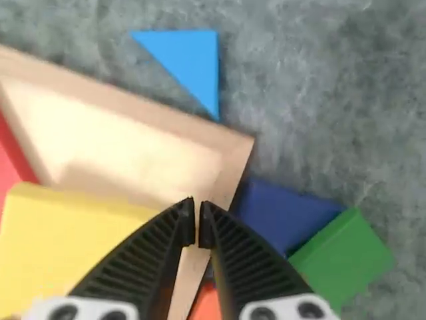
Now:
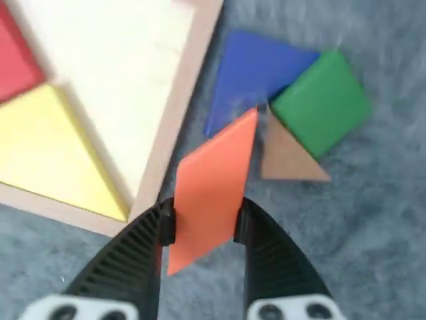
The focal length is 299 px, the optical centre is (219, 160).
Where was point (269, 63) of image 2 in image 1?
[290, 218]
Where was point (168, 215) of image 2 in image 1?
on the gripper
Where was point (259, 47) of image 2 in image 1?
[280, 202]
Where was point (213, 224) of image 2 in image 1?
out of view
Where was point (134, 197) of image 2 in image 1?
out of view
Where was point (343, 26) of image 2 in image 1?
[366, 177]
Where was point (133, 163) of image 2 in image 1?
hidden
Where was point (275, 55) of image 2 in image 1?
[297, 210]
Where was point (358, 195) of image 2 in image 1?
out of view
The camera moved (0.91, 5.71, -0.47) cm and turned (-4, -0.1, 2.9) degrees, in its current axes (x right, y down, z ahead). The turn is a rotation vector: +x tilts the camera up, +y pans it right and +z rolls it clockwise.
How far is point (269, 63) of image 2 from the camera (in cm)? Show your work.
In image 1: (290, 218)
Lens distortion: small
Corrected for the turn = (290, 218) rotated by (4, 0.1, -2.9) degrees = (292, 193)
Disparity in y = 193 - 63 = 130 px
Pixels from centre = 193 - 160 = 33 px
Depth = (focal length * move down - pixels from centre * move ahead) / disparity = (299 * 5.71 - 33 * (-0.47)) / 130 = (1707.29 - (-15.51)) / 130 = 1722.8 / 130 = 13.3 cm
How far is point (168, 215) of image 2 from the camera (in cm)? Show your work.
In image 1: it moves with the camera, so can't triangulate
Estimated depth ~ 11.3 cm
